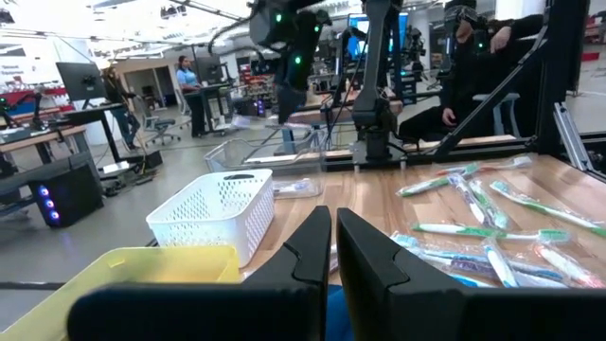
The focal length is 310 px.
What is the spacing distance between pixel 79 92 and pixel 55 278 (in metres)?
2.374

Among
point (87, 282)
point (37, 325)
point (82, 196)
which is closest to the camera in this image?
point (37, 325)

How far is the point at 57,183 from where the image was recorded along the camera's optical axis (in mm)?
3222

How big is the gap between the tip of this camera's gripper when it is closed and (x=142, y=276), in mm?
402

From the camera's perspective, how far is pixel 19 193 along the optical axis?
11.223ft

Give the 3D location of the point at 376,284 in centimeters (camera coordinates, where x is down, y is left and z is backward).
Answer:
(2.3, -1.5, -6.4)

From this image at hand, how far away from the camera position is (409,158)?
769 mm

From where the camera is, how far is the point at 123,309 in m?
0.035

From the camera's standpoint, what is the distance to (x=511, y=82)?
68.4cm

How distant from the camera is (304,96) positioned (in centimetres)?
54.2

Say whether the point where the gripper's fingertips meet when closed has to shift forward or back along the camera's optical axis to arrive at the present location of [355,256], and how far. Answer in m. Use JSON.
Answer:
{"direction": "back", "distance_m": 0.032}

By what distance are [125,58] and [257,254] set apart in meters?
6.016

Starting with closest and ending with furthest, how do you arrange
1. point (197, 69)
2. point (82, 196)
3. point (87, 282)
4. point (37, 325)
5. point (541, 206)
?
1. point (37, 325)
2. point (87, 282)
3. point (541, 206)
4. point (82, 196)
5. point (197, 69)

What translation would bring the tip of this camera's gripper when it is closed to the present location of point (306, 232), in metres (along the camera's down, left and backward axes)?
(-0.003, 0.010, 0.026)

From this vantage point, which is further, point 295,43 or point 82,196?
point 82,196

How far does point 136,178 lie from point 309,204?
4848 mm

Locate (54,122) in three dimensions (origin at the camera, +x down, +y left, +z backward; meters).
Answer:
(-0.583, 2.883, -3.483)

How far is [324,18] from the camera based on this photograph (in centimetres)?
54.0

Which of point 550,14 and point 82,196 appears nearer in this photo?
point 550,14

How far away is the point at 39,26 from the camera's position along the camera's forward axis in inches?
173.66

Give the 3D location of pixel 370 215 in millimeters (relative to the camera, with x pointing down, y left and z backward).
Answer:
(75, -117, -550)

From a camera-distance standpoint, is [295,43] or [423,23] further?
[423,23]

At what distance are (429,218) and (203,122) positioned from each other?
5963 millimetres

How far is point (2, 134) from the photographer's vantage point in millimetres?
3124

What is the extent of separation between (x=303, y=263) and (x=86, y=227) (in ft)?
12.880

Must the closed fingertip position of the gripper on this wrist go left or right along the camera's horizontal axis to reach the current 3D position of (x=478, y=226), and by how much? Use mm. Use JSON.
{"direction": "right", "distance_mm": 254}

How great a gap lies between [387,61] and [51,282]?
2813mm
